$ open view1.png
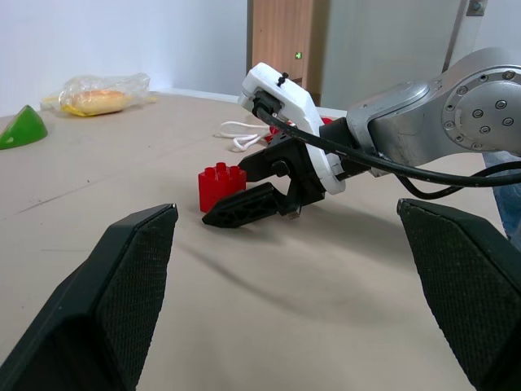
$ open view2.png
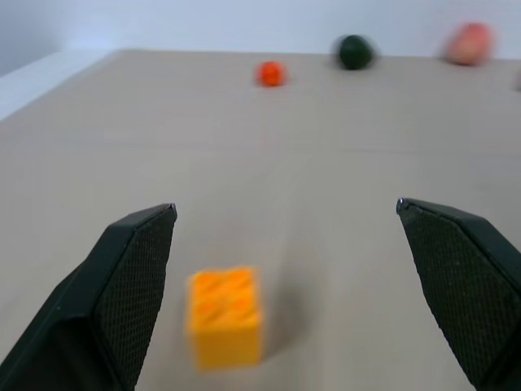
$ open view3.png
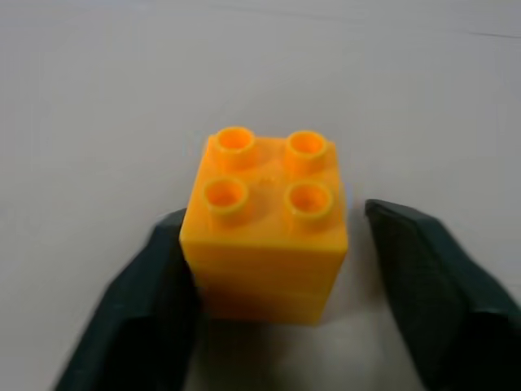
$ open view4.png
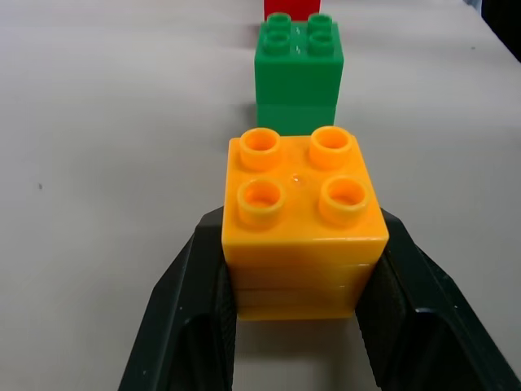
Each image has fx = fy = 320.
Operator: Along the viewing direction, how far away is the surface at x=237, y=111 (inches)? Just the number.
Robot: 5.8
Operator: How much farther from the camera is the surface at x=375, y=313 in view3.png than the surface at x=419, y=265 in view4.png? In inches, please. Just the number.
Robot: 0.9
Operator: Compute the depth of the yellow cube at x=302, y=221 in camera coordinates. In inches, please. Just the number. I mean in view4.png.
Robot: 2.6
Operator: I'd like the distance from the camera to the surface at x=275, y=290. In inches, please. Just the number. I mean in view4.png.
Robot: 2.9
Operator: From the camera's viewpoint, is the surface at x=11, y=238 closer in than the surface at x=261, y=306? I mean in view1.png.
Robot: nope
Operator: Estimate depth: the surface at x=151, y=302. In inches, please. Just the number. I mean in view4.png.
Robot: 2.4
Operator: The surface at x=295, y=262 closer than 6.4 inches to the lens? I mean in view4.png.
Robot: yep
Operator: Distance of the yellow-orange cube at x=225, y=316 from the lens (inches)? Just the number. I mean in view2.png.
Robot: 5.6
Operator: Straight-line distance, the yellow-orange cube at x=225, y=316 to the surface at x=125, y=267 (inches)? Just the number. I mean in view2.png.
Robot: 3.4
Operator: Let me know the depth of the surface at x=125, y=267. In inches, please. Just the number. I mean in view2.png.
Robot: 2.6
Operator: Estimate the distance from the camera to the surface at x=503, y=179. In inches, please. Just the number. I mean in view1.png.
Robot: 7.3
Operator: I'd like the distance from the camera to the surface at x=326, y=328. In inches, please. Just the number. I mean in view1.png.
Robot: 7.2
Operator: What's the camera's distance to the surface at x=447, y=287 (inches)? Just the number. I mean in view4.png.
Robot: 2.4
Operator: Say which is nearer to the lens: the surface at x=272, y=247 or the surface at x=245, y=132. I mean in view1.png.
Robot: surface at x=272, y=247
